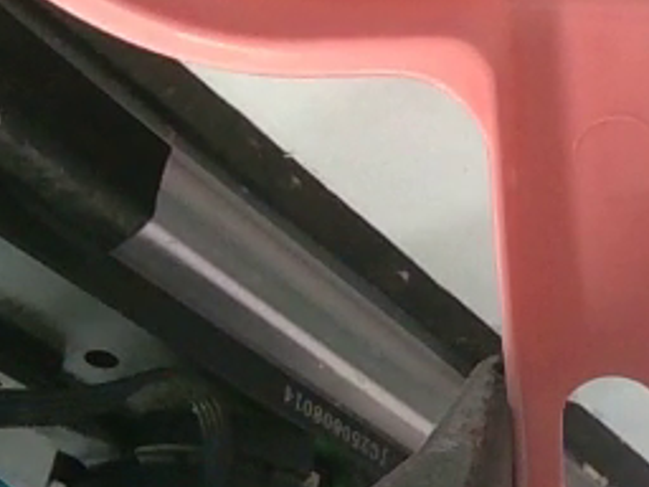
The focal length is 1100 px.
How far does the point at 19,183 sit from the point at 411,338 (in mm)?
88

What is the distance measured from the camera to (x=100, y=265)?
21.9cm

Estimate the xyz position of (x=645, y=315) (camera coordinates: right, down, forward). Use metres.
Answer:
(0.035, 0.008, 0.117)

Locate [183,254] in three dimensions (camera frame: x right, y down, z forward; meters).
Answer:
(-0.024, 0.002, 0.215)

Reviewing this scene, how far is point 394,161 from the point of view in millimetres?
189

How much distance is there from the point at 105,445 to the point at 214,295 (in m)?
0.05

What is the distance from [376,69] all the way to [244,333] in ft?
0.42

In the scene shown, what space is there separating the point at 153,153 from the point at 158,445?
0.07 m

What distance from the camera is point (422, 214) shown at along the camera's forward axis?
0.651ft

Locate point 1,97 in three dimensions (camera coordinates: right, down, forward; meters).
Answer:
(-0.049, -0.023, 0.195)

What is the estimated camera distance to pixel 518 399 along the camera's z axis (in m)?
0.13

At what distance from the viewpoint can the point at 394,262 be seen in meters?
0.24

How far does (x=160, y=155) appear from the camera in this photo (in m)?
0.21

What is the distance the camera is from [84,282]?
218 mm

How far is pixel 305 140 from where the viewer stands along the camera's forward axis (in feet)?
0.62

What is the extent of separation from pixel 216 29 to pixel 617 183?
0.139 feet

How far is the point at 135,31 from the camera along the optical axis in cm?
11.3

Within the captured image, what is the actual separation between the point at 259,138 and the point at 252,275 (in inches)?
1.09
